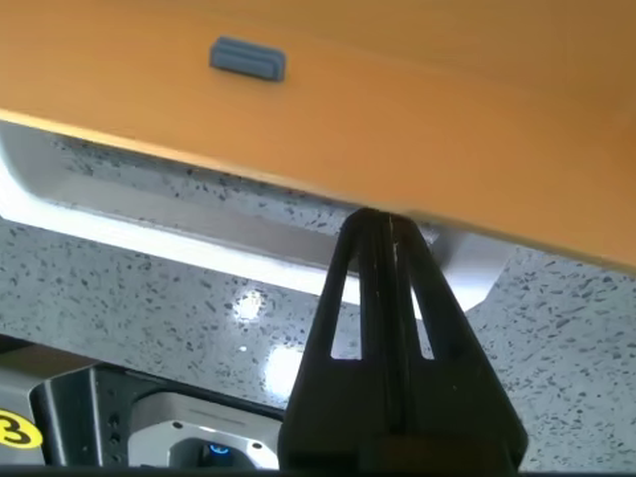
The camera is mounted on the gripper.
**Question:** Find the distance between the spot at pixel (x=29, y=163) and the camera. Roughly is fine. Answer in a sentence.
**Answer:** The camera is 12cm from the spot at pixel (x=29, y=163).

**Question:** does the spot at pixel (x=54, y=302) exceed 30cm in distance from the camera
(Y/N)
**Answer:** N

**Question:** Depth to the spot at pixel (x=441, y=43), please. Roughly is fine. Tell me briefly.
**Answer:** 11cm, roughly.

